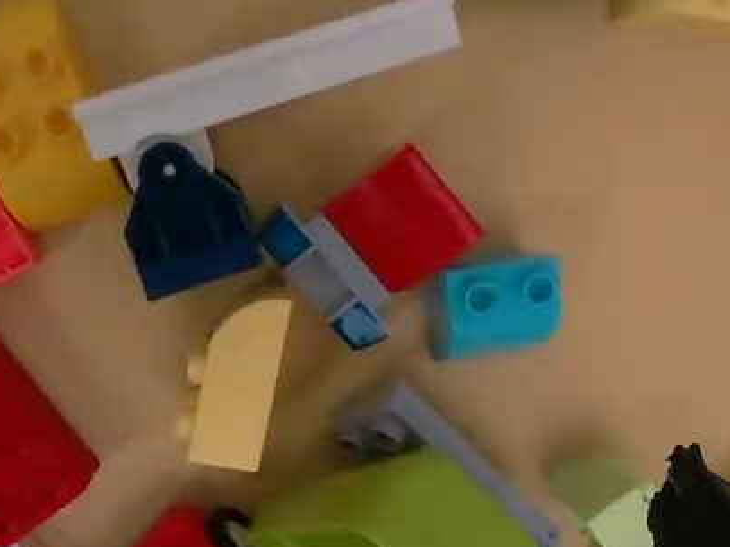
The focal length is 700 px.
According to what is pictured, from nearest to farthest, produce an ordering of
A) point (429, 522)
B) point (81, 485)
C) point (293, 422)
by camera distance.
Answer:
point (429, 522) → point (81, 485) → point (293, 422)

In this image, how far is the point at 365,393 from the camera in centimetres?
22.5

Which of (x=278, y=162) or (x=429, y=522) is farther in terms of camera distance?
(x=278, y=162)

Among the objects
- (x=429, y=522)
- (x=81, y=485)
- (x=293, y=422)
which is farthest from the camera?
(x=293, y=422)

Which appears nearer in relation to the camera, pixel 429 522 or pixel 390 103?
pixel 429 522

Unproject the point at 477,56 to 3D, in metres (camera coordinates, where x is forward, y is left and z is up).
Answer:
(0.218, -0.035, 0.067)

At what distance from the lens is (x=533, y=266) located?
199 mm

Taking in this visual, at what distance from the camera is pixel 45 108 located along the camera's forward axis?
180mm

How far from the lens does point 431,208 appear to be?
0.647 ft

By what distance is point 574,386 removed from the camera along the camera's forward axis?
0.236m

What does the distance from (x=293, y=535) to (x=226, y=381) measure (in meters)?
0.047

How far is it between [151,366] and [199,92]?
9.0 cm

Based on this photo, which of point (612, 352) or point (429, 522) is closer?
point (429, 522)

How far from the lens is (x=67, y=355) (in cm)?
20.9

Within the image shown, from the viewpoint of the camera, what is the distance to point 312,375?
22.2 cm

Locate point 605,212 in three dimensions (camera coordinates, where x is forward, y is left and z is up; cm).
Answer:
(23.0, -7.6, 2.0)

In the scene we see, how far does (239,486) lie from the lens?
22.2 centimetres

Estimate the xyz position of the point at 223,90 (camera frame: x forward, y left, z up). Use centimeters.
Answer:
(16.8, 3.5, 4.5)

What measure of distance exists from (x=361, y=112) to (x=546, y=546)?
139mm

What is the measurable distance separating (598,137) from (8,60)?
177 mm

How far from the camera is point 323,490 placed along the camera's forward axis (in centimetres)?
20.3

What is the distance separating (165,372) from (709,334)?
17.8 centimetres
